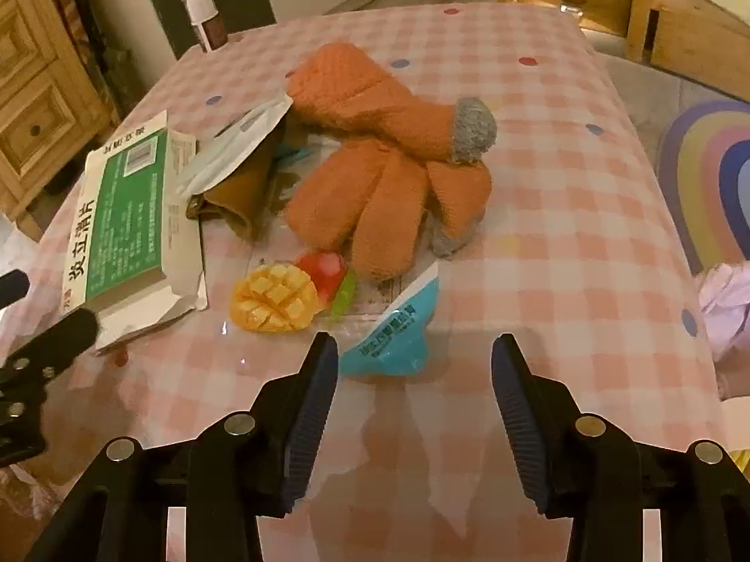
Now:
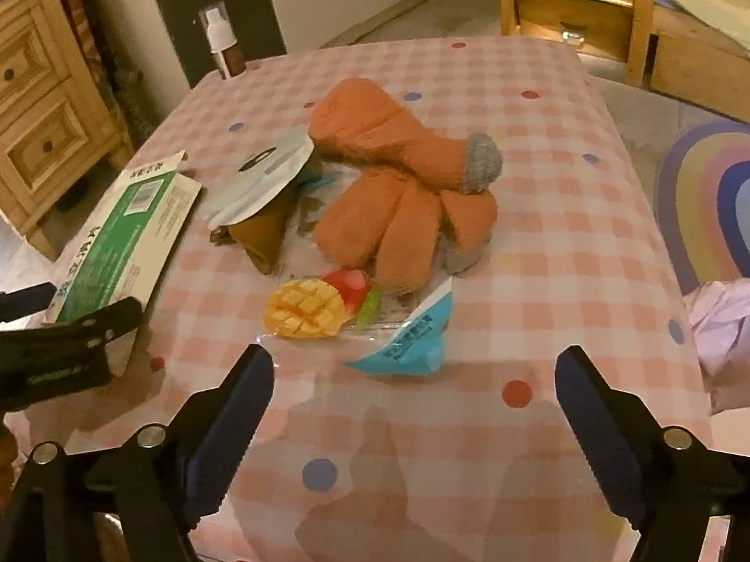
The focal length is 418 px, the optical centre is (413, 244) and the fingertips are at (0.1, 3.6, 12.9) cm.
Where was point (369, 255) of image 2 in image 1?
[345, 236]
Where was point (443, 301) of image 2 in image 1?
[427, 289]
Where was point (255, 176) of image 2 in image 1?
[224, 140]
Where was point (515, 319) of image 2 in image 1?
[512, 309]
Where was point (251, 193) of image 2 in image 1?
[219, 160]
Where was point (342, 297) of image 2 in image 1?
[316, 284]
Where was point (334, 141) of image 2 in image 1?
[312, 109]
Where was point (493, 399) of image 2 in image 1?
[486, 401]
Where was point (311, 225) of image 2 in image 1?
[283, 203]
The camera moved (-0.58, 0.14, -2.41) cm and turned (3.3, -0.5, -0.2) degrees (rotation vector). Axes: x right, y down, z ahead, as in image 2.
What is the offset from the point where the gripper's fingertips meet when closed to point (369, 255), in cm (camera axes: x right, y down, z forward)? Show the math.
In image 1: (345, 236)
Lens distortion: small
With the camera's turn undone = (345, 236) rotated by (-3.3, 0.5, 0.2) degrees = (349, 260)
Disparity in x = 349 - 369 = -20 px
Pixels from centre = 349 - 413 = -64 px
Depth = (focal length * move right - pixels from centre * move ahead) / disparity = (418 * (-0.58) - (-64) * (-2.41)) / (-20) = (-242.44 - 154.24) / (-20) = -396.68 / (-20) = 19.8 cm
Right of the camera = (x - centre x) * depth / focal length = (369 - 413) * 19.8 / 418 = -2.1 cm
Down from the camera = (y - centre y) * depth / focal length = (255 - 244) * 19.8 / 418 = 0.5 cm
From the fingertips = (right, down, depth) - fingertips = (-2.1, 0.5, 19.8) - (0.1, 3.6, 12.9) = (-2.2, -3.1, 6.9) cm
If I closed now, would that point be between the fingertips? no
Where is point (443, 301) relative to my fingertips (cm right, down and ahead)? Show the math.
In image 1: (427, 289)
Lens distortion: small
With the camera's turn undone = (427, 289) rotated by (-3.3, 0.5, 0.2) degrees = (431, 314)
Disparity in y = 314 - 301 = 13 px
Pixels from centre = 314 - 244 = 70 px
Depth = (focal length * move down - pixels from centre * move ahead) / disparity = (418 * 0.14 - 70 * (-2.41)) / 13 = (58.52 - (-168.7)) / 13 = 227.22 / 13 = 17.5 cm
Right of the camera = (x - centre x) * depth / focal length = (443 - 413) * 17.5 / 418 = 1.3 cm
Down from the camera = (y - centre y) * depth / focal length = (301 - 244) * 17.5 / 418 = 2.4 cm
From the fingertips = (right, down, depth) - fingertips = (1.3, 2.4, 17.5) - (0.1, 3.6, 12.9) = (1.2, -1.2, 4.6) cm
If I closed now, would that point be between the fingertips? no
